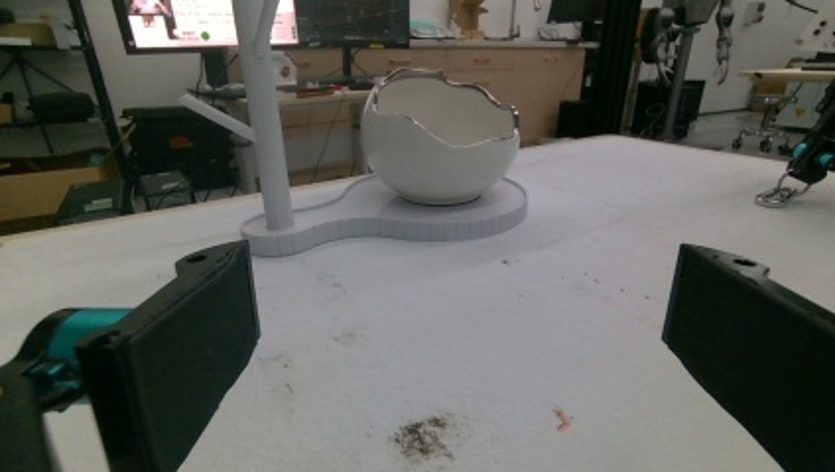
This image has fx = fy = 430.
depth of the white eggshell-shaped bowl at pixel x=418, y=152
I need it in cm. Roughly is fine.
around 32 cm
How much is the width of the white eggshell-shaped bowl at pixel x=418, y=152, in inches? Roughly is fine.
around 5 in
